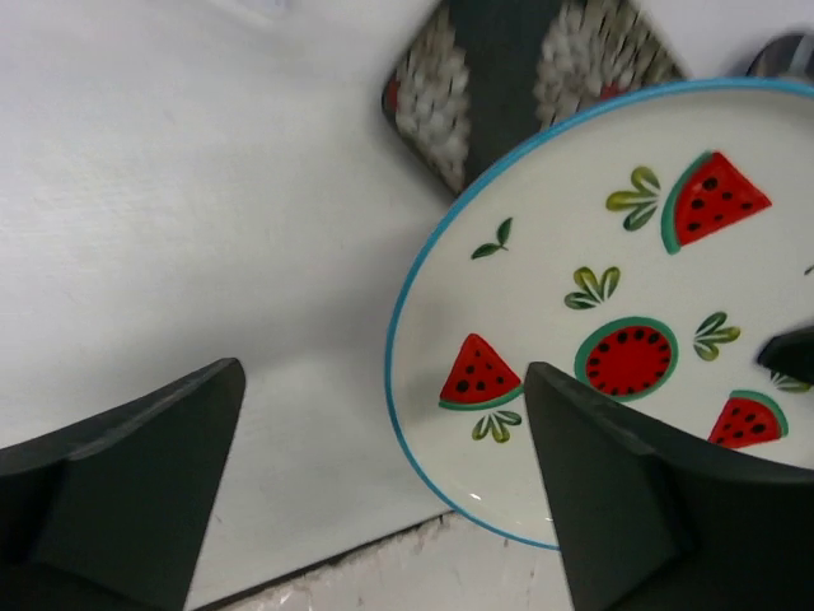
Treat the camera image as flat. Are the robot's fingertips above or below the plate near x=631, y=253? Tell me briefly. The robot's fingertips appear below the plate near x=631, y=253 in the camera image.
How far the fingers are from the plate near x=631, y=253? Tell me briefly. 10.1 cm, roughly.
